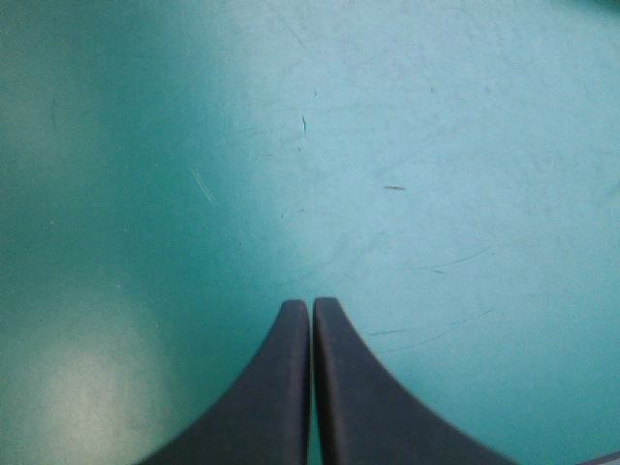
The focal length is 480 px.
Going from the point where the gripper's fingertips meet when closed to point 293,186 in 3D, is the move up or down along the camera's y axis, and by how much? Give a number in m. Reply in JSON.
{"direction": "up", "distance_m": 0.041}

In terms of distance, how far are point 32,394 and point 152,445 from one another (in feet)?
0.170

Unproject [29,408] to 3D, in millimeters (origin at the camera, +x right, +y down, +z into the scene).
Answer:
(-108, 79, 190)

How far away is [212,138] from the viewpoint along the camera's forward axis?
21.4 cm

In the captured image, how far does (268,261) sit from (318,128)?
0.209ft

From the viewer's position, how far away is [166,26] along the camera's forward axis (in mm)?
225

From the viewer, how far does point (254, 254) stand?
203mm

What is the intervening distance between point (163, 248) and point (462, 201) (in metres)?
0.130

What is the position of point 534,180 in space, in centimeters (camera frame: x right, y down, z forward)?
(10.0, -1.2, 21.3)

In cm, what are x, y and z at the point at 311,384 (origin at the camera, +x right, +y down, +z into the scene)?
(0.1, 3.8, 10.4)

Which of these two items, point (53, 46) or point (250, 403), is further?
point (53, 46)

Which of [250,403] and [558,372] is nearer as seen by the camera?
[250,403]

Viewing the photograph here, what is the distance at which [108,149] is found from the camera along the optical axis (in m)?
0.211

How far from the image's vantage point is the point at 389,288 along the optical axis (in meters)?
0.201

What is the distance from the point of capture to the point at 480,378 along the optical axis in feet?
0.638

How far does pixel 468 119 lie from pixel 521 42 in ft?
0.156

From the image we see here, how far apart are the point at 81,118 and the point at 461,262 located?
0.177 m

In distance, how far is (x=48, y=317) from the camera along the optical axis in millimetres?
197

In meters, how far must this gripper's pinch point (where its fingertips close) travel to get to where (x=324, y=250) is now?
0.086

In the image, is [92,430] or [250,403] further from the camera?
[92,430]

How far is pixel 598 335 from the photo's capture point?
199 millimetres

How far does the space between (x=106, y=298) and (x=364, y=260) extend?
4.27 inches

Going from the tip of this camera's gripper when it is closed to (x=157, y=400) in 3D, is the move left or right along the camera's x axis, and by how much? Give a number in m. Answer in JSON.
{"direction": "left", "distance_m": 0.060}

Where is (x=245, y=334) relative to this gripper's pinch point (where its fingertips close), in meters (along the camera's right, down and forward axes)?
(-0.026, 0.020, 0.077)

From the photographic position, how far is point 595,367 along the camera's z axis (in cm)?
19.6
